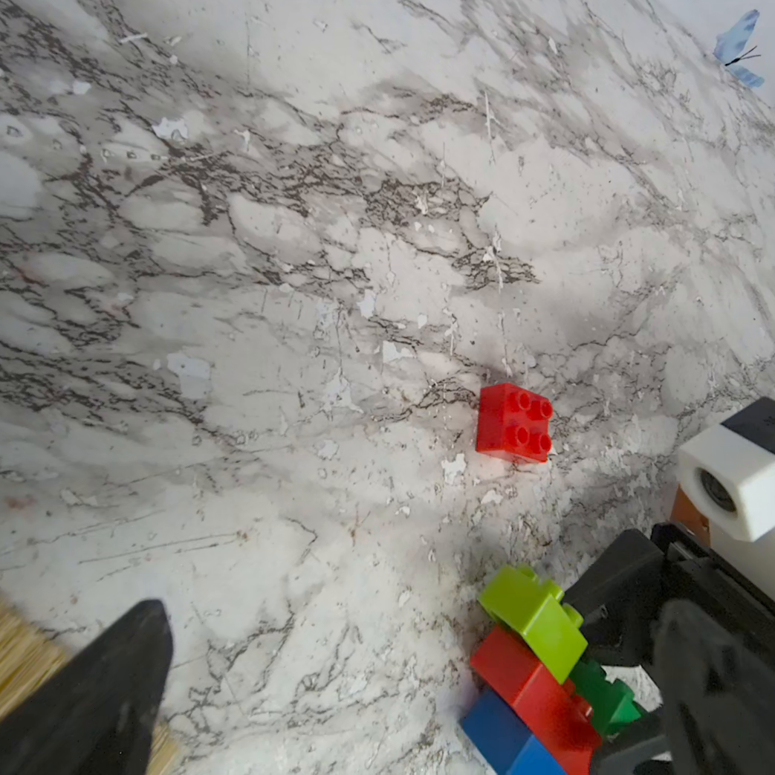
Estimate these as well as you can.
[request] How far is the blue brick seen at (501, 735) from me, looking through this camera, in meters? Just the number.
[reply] 0.201
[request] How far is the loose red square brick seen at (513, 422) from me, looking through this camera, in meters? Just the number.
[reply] 0.241
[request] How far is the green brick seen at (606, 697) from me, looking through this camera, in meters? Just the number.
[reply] 0.212
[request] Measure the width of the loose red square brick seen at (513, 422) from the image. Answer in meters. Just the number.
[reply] 0.037
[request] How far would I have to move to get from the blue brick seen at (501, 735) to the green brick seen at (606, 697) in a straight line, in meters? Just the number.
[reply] 0.049
